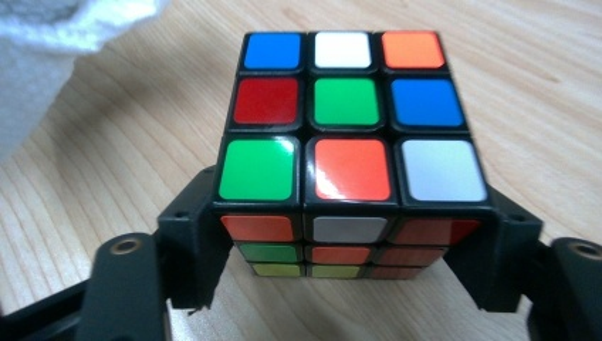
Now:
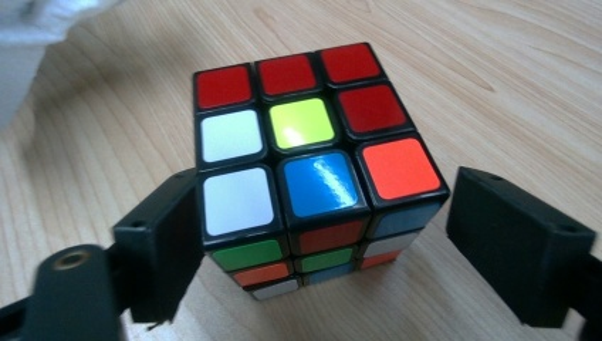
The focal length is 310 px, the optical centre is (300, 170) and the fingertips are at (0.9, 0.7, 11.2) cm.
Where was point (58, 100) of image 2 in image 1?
[80, 123]
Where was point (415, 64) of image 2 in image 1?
[469, 58]
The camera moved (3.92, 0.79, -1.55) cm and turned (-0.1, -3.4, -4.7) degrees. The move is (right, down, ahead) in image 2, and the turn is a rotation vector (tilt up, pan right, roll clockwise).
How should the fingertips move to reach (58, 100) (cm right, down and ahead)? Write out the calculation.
In image 1: (80, 123)
Lens distortion: small
Corrected for the turn = (80, 123) rotated by (0.1, 3.4, 4.7) degrees = (111, 108)
Parallax in x = 111 - 58 = 53 px
Pixels from centre = 111 - 300 = -189 px
Depth = (focal length * move right - pixels from centre * move ahead) / parallax = (310 * 3.92 - (-189) * (-1.55)) / 53 = (1215.2 - 292.95) / 53 = 922.25 / 53 = 17.4 cm
Right of the camera = (x - centre x) * depth / focal length = (58 - 300) * 17.4 / 310 = -13.6 cm
Down from the camera = (y - centre y) * depth / focal length = (100 - 170) * 17.4 / 310 = -3.9 cm
Offset = (right, down, depth) - fingertips = (-13.6, -3.9, 17.4) - (0.9, 0.7, 11.2) = (-14.5, -4.6, 6.2) cm
Would the fingertips close on that exact spot? no
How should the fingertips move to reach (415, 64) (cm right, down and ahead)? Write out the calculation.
In image 1: (469, 58)
Lens distortion: small
Corrected for the turn = (469, 58) rotated by (0.1, 3.4, 4.7) degrees = (503, 69)
Parallax in x = 503 - 415 = 88 px
Pixels from centre = 503 - 300 = 203 px
Depth = (focal length * move right - pixels from centre * move ahead) / parallax = (310 * 3.92 - 203 * (-1.55)) / 88 = (1215.2 - (-314.65)) / 88 = 1529.85 / 88 = 17.4 cm
Right of the camera = (x - centre x) * depth / focal length = (415 - 300) * 17.4 / 310 = 6.5 cm
Down from the camera = (y - centre y) * depth / focal length = (64 - 170) * 17.4 / 310 = -5.9 cm
Offset = (right, down, depth) - fingertips = (6.5, -5.9, 17.4) - (0.9, 0.7, 11.2) = (5.6, -6.6, 6.2) cm
Would the fingertips close on that exact spot? no
